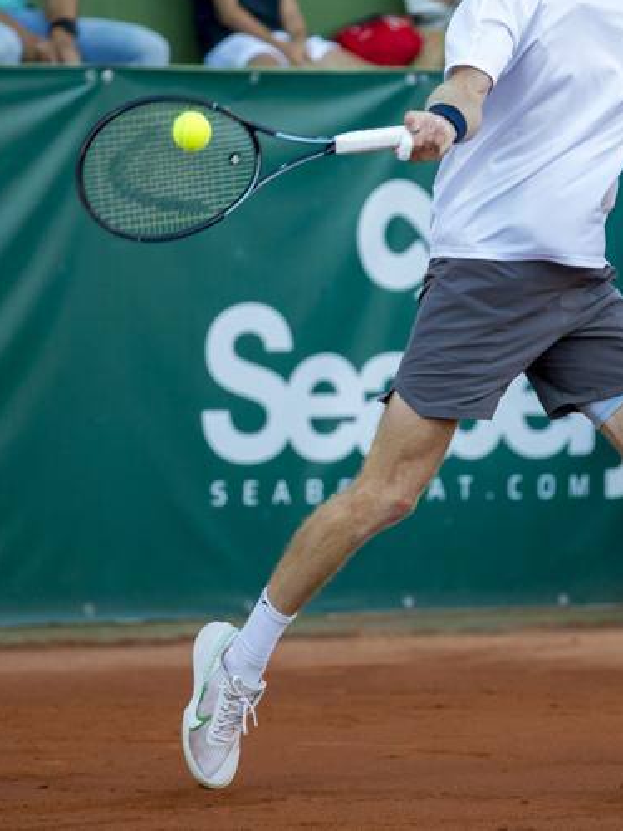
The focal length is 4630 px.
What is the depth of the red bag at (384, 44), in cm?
1914.1
